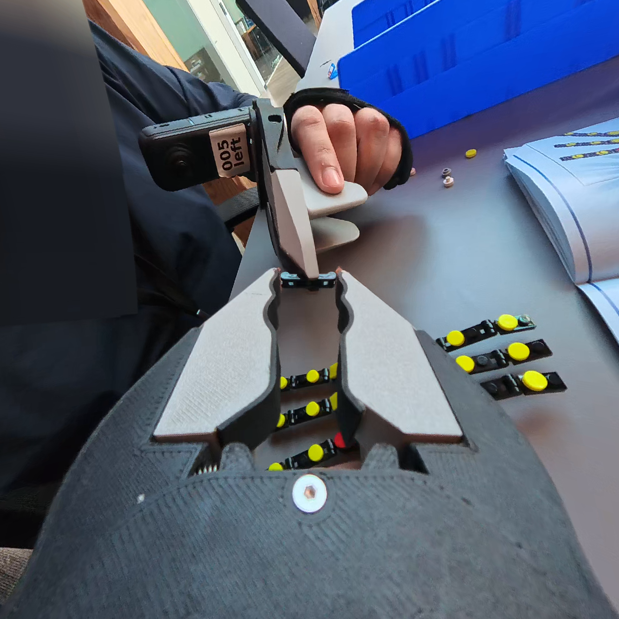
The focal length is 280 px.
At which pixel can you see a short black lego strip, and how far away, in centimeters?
[307, 282], 14.7 centimeters

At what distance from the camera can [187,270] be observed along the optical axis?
1.165ft

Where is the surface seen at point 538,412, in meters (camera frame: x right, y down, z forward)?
(0.105, 0.047, 0.133)

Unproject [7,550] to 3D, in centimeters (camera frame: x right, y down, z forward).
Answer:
(-43.9, 34.8, 42.3)

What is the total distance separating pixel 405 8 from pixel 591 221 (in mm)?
403

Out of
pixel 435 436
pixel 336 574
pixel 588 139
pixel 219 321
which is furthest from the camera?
pixel 588 139

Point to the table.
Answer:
(464, 254)

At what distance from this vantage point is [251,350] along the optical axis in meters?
0.086

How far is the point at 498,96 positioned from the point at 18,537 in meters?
0.775

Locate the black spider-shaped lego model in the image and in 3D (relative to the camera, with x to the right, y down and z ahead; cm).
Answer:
[496,356], at (9.1, 2.2, 13.8)

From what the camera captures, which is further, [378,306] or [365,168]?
[365,168]

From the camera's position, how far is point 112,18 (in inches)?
26.79

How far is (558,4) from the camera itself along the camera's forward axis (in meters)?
0.208

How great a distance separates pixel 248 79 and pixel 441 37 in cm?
535.0

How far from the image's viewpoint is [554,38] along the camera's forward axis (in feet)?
0.740

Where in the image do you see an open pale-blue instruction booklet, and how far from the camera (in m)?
(573, 217), 0.149 m

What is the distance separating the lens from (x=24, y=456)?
222 millimetres

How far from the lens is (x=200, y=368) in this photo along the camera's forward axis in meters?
0.080

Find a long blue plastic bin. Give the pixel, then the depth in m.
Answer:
(482,53), 0.238 m

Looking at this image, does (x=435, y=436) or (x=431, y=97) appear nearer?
(x=435, y=436)

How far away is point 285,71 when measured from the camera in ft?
14.920

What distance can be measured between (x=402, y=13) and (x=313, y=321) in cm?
43.5
